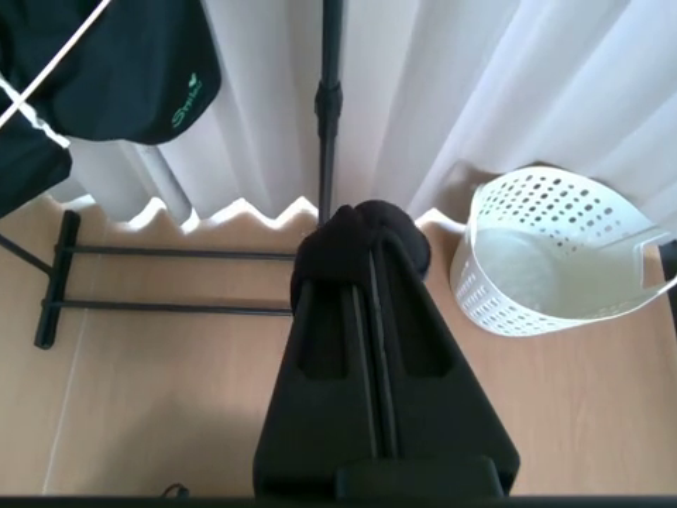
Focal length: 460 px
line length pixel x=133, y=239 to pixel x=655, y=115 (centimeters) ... 131.7
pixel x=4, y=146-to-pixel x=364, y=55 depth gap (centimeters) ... 23.0
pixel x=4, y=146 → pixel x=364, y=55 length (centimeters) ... 54.4
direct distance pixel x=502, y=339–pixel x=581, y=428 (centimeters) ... 29.8
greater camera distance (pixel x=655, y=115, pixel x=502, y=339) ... pixel x=502, y=339
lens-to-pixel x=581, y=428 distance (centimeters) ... 123.8
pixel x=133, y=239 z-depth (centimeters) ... 134.9
